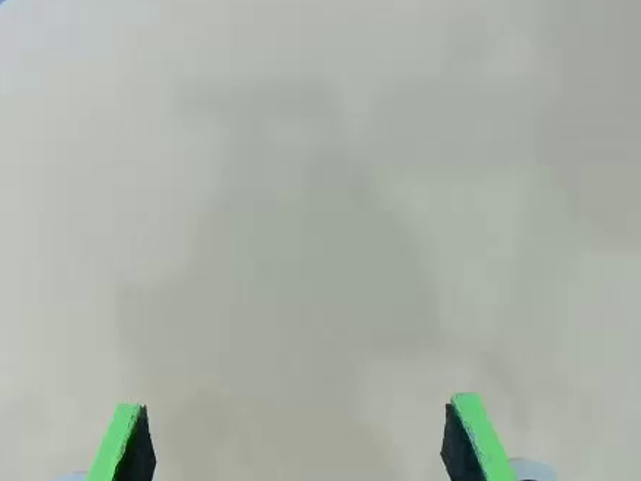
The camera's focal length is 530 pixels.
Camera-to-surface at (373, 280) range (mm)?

256

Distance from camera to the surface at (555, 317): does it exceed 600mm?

no

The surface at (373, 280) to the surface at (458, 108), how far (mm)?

101

